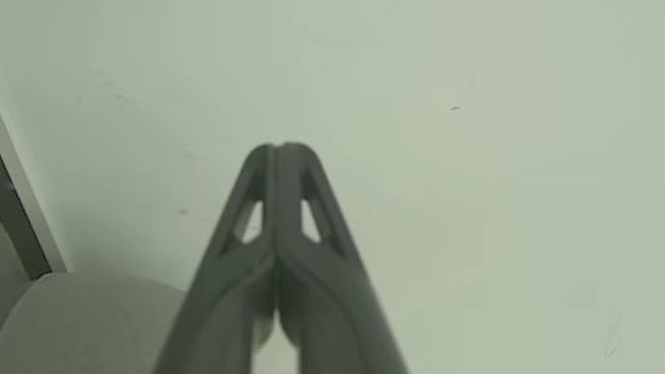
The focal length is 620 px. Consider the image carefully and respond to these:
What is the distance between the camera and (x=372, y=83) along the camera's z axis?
68.6cm

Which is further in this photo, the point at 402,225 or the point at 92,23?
the point at 402,225

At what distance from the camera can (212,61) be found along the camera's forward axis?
2.198 feet

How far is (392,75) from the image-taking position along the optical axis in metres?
0.680

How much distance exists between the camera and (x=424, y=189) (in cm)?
76.9

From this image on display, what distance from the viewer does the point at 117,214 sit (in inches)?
31.78

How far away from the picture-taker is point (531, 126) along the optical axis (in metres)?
0.714

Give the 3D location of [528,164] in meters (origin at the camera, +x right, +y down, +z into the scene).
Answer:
(0.229, -0.027, 0.742)

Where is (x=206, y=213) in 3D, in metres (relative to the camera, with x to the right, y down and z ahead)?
(-0.163, 0.035, 0.805)

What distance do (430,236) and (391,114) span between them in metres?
0.186

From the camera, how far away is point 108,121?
71.9 cm

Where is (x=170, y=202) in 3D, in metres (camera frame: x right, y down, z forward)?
(-0.208, 0.020, 0.792)

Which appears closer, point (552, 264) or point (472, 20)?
point (472, 20)

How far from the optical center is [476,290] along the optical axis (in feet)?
2.774

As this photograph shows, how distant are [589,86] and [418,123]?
7.26 inches

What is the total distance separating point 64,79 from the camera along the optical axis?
682 mm

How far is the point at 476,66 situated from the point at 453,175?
0.465 feet

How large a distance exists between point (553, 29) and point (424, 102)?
15.1 cm

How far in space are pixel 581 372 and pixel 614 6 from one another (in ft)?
1.648

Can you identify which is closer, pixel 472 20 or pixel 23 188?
pixel 472 20

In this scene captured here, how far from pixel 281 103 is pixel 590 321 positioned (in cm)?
48.8
